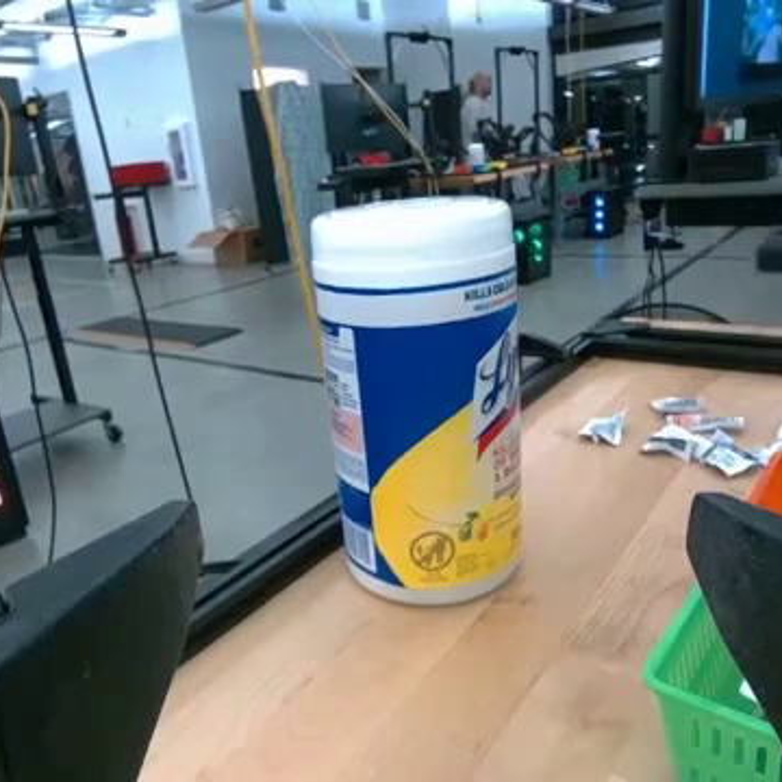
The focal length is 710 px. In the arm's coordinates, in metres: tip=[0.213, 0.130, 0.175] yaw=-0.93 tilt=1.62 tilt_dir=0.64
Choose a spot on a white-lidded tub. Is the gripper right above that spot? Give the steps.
White-lidded tub: pixel (420, 396)
Spot straight below the gripper: below the image
Error right in the image ≈ 0.004 m
Error up in the image ≈ 0.216 m
Image right, in the arm's axes = (cos(yaw), sin(yaw)) = (cos(-0.93), sin(-0.93)) = (0.598, -0.802)
Image up, in the arm's axes = (-sin(yaw), cos(yaw)) = (0.802, 0.598)
Move = error right × image right + error up × image up = 0.004 × (0.598, -0.802) + 0.216 × (0.802, 0.598) = (0.176, 0.126) m
Target = tip + move = (0.213, 0.130) + (0.176, 0.126) = (0.389, 0.256) m
Distance to move = √(0.176² + 0.126²) = 0.216 m
Lined up (within 0.02 m)? 0.216 ≥ 0.02, so no
